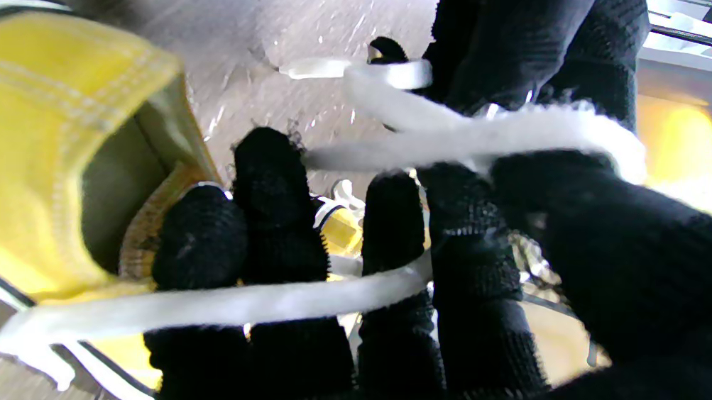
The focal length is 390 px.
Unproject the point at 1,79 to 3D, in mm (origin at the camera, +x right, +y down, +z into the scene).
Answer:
(-62, -21, 67)

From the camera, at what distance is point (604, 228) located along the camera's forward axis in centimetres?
6.1

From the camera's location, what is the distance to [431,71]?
0.169m

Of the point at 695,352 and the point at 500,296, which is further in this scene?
the point at 500,296

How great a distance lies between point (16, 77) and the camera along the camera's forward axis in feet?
0.218

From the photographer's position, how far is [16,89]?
0.217 feet

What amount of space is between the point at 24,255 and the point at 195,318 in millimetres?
38

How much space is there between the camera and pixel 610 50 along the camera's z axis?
126 mm

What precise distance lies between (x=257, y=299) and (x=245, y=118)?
6.38 inches

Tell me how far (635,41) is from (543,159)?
0.277 ft

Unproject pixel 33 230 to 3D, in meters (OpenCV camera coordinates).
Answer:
(-0.063, 0.006, 0.076)

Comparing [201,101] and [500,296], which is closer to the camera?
[500,296]

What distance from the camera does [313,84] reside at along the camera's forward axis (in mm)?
315

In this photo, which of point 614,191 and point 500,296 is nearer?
point 614,191

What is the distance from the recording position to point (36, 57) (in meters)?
0.067

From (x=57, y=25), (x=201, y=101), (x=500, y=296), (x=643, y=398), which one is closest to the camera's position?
(x=643, y=398)

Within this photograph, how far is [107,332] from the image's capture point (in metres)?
0.096

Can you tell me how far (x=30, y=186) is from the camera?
7.0 centimetres

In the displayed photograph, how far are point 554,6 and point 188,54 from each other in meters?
0.145

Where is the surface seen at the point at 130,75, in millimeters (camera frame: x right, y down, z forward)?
(-39, -22, 67)

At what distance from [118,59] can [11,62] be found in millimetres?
19

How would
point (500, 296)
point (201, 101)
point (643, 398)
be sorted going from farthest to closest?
1. point (201, 101)
2. point (500, 296)
3. point (643, 398)

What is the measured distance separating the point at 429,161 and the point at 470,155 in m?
0.012
